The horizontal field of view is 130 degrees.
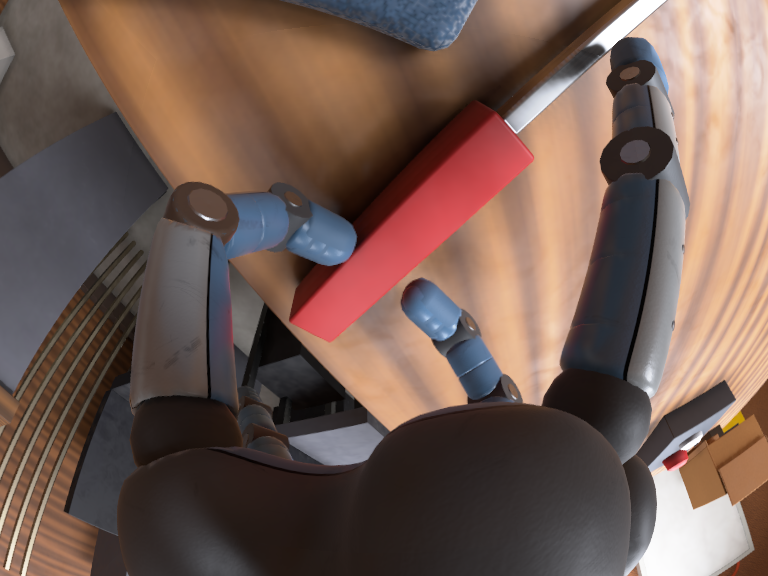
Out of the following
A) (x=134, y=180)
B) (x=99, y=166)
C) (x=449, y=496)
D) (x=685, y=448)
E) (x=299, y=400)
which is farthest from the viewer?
(x=299, y=400)

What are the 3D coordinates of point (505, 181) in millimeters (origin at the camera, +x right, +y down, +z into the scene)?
(49, -43, 126)

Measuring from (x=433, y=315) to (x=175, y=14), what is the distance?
0.186 m

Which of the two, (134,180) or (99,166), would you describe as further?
(134,180)

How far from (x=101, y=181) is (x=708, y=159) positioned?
1.177m

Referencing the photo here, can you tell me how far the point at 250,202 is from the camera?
0.325ft

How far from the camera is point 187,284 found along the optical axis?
64mm

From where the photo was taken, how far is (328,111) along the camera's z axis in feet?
0.427

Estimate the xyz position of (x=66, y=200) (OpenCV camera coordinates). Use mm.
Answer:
(-804, -222, 566)

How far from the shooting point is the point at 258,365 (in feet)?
3.400

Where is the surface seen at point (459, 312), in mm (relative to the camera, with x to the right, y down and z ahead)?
(38, 12, 166)

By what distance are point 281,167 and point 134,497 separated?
142 mm

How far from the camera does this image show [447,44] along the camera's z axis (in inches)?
3.92

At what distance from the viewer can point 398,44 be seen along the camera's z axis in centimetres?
11.2

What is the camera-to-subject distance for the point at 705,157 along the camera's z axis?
136 millimetres

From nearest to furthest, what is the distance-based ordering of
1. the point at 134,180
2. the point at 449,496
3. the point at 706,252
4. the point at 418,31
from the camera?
the point at 449,496, the point at 418,31, the point at 706,252, the point at 134,180

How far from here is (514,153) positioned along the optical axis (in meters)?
0.118

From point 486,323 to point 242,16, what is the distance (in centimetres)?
22.3

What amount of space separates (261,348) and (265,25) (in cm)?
109.6

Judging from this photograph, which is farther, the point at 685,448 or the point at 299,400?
the point at 299,400

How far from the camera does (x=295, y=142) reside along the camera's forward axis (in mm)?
138
